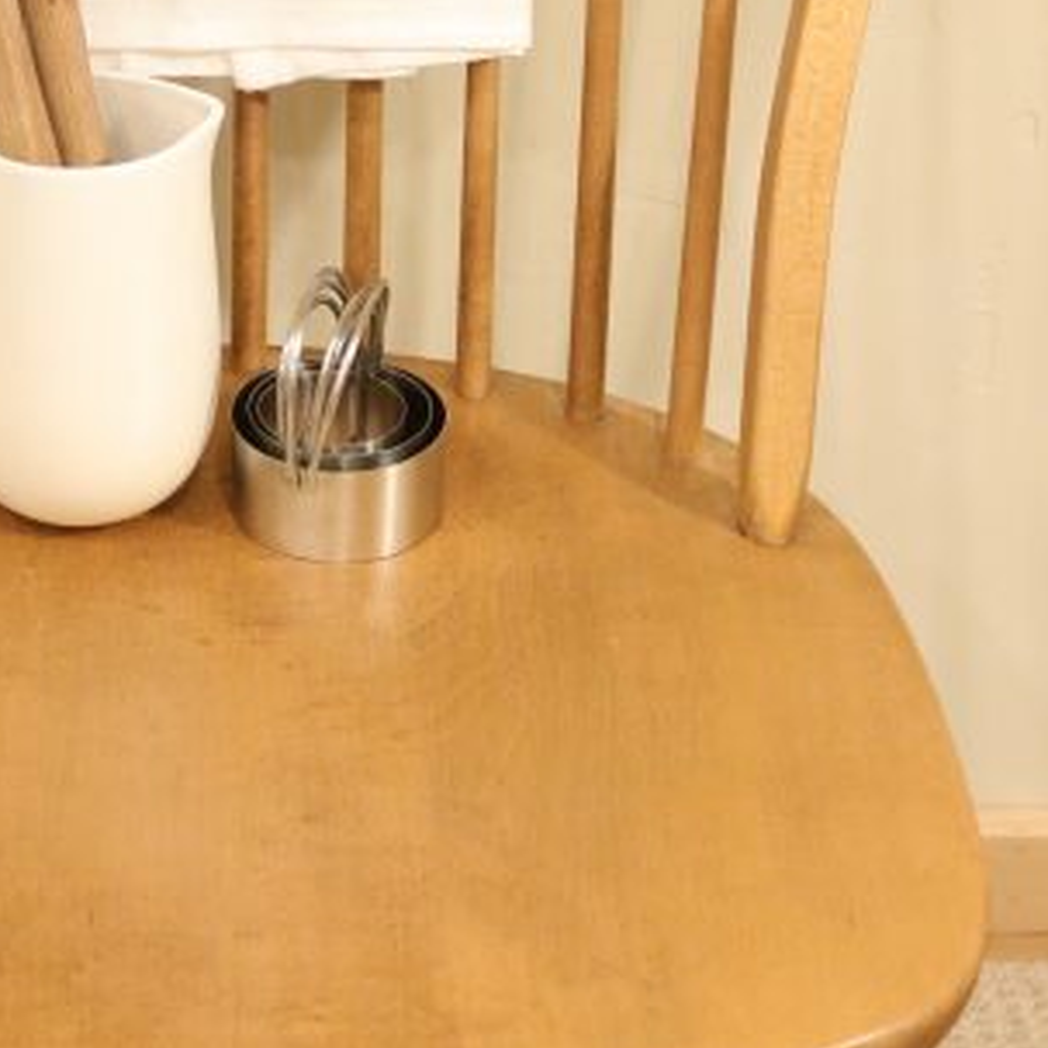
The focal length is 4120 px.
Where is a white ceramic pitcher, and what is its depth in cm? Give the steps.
Pixel: (67, 309)
Opposite edges: (53, 520), (102, 77)
Size in the image = √((102 − 53)² + (520 − 77)²) = 446 px
Physical size ≈ 13.5 cm
Depth = focal length × physical size ÷ size in the image = 4120 × 13.5 ÷ 446 = 124.7 cm
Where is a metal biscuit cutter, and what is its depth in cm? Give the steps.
Pixel: (340, 434)
Opposite edges: (333, 264), (340, 562)
Size in the image = √((340 − 333)² + (562 − 264)²) = 298 px
Physical size ≈ 9.2 cm
Depth = focal length × physical size ÷ size in the image = 4120 × 9.2 ÷ 298 = 127.2 cm
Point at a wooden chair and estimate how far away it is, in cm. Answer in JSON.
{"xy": [164, 686], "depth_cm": 120.9}
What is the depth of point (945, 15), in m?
1.51
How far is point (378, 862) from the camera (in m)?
1.14
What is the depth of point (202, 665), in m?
1.22
